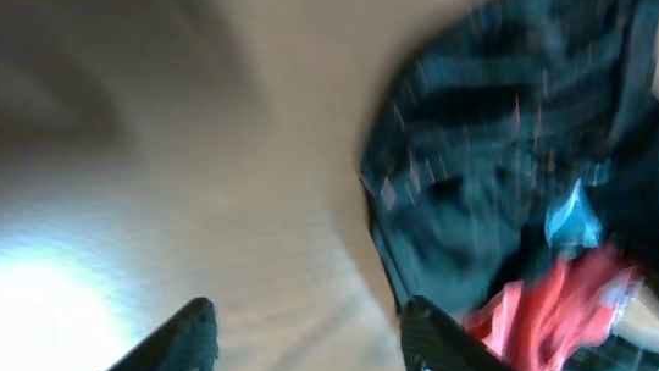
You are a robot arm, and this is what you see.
Could you estimate how far point (280, 252) is from the camera? 18.5 centimetres
I need to know which of point (541, 348) and point (366, 345) is farther from the camera. point (541, 348)
What's the depth of point (169, 283) in this frame? 14.8 centimetres
What's the depth of point (624, 295) in this frame? 41.9 centimetres
Estimate the real-world distance between point (366, 345) and point (169, 283). 14.6 centimetres
Work out whether point (149, 104) or point (321, 180) is the more distant one. point (321, 180)
Measure how far point (624, 295) and point (149, 104) are from each other. 48.4 centimetres
